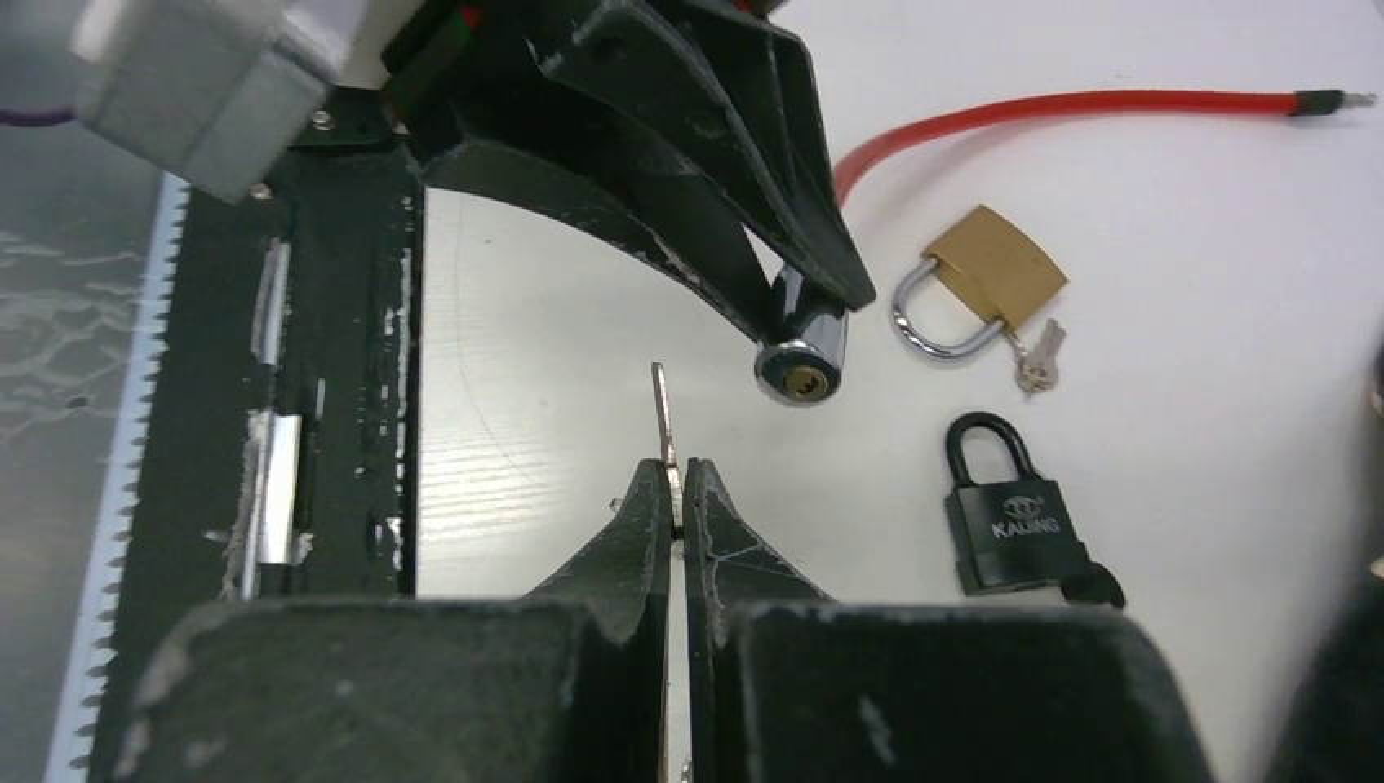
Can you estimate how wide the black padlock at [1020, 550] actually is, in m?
about 0.054 m
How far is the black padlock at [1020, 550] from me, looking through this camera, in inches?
about 12.4 in
